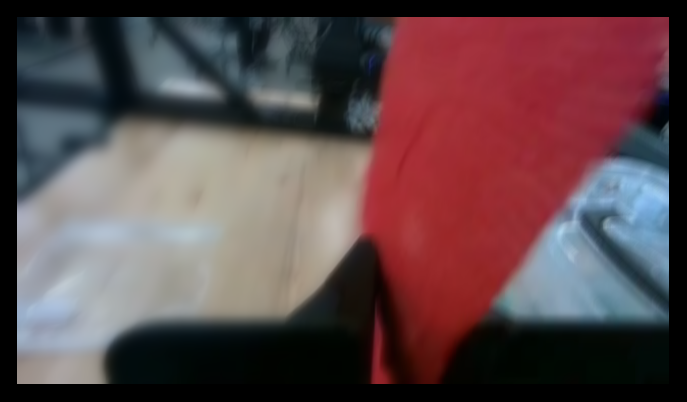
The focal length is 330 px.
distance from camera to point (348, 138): 60.5 cm
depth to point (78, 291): 29.3 cm
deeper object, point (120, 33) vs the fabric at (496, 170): point (120, 33)
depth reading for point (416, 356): 6.2 cm
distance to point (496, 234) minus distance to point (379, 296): -3.0 cm
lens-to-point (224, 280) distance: 32.6 cm
